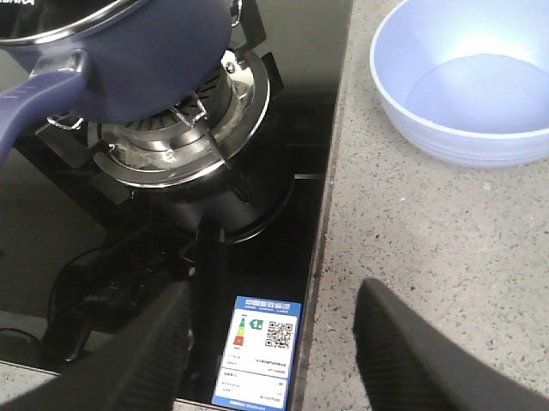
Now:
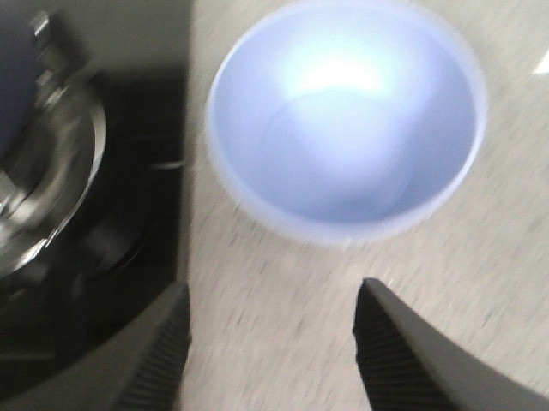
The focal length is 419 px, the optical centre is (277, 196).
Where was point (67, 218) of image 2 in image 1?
[236, 150]
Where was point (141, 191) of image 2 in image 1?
[296, 135]
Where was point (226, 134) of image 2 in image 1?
[382, 72]
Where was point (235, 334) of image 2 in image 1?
[371, 250]
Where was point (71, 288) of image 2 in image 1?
[234, 201]
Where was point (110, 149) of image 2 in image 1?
[273, 104]
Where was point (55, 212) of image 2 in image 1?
[227, 144]
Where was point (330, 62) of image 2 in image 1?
[481, 25]
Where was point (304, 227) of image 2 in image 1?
[453, 131]
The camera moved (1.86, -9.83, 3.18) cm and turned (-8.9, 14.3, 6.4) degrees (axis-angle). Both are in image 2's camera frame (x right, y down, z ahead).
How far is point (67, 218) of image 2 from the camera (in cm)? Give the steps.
Same point in image 1: (236, 150)
Lens distortion: small
Corrected for the turn = (236, 150) rotated by (8.9, -14.3, -6.4) degrees = (113, 89)
Disparity in y = 89 - 218 = -129 px
Pixels from centre = 89 - 196 = -107 px
Depth = (focal length × move down - pixels from centre × move ahead) / disparity = (419 × (-9.83) - (-107) × 3.18) / (-129) = (-4118.77 - (-340.26)) / (-129) = -3778.51 / (-129) = 29.3 cm
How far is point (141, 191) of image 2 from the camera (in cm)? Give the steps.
Same point in image 1: (296, 135)
Lens distortion: small
Corrected for the turn = (296, 135) rotated by (8.9, -14.3, -6.4) degrees = (178, 68)
Disparity in y = 68 - 191 = -123 px
Pixels from centre = 68 - 196 = -128 px
Depth = (focal length × move down - pixels from centre × move ahead) / disparity = (419 × (-9.83) - (-128) × 3.18) / (-123) = (-4118.77 - (-407.04)) / (-123) = -3711.73 / (-123) = 30.2 cm
